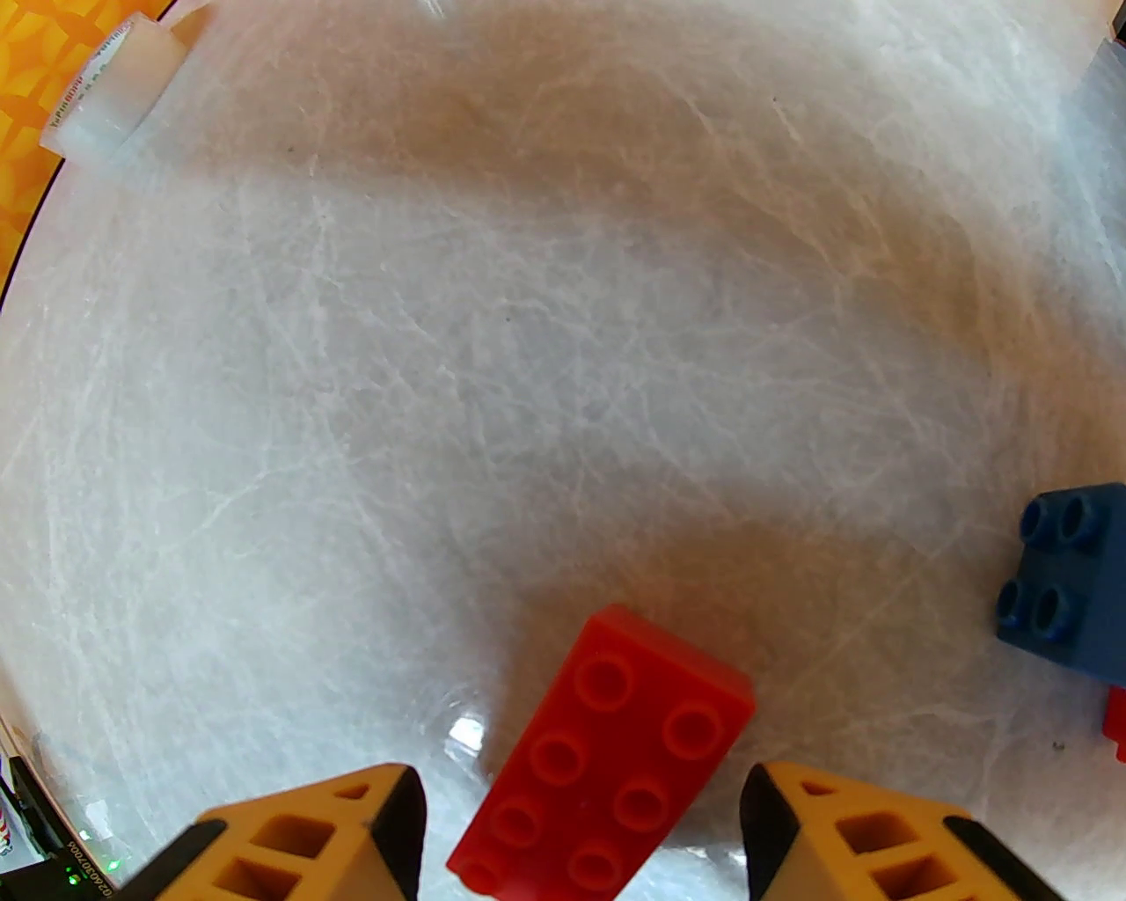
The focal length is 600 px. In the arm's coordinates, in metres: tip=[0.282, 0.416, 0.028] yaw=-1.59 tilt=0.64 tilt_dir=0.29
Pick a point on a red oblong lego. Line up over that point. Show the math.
Red oblong lego: pixel (606, 767)
Spot straight below the gripper: (582, 779)
Gap right in the image ≈ 0.004 m
Gap up in the image ≈ 0.003 m
Image right, in the arm's axes = (cos(yaw), sin(yaw)) = (cos(-1.59), sin(-1.59)) = (-0.019, -1.000)
Image up, in the arm's axes = (-sin(yaw), cos(yaw)) = (1.000, -0.019)
Move = gap right × image right + gap up × image up = 0.004 × (-0.019, -1.000) + 0.003 × (1.000, -0.019) = (0.003, -0.004) m
Goal = tip + move = (0.282, 0.416) + (0.003, -0.004) = (0.285, 0.412) m
Distance to move = √(0.003² + (-0.004)²) = 0.005 m
Lined up to begin with (within 0.02 m)? 0.005 < 0.02, so yes
